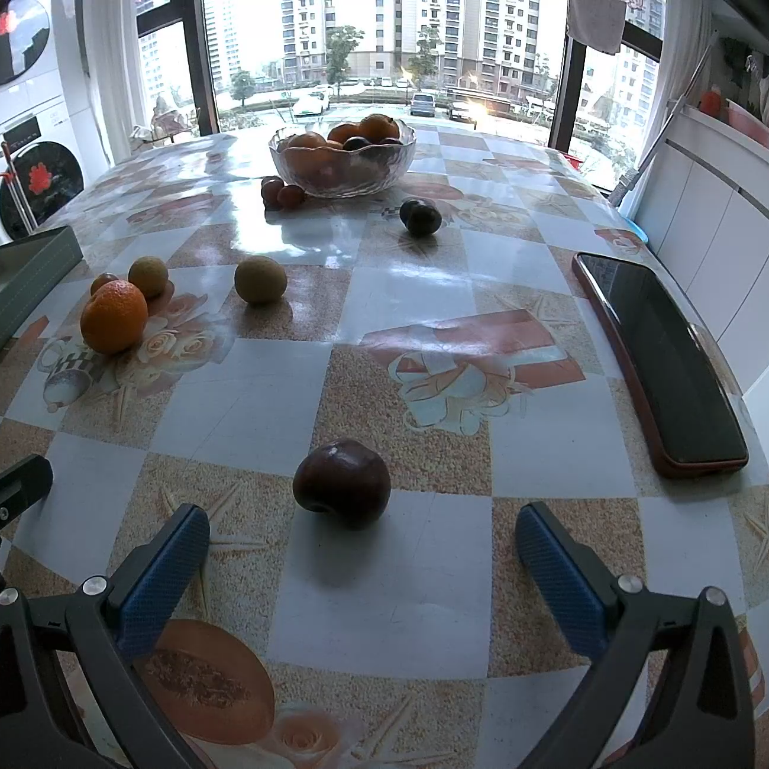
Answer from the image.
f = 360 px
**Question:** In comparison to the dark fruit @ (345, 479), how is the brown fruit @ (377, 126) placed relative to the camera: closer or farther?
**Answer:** farther

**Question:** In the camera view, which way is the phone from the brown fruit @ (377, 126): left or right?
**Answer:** right

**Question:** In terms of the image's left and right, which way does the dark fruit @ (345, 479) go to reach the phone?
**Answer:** right

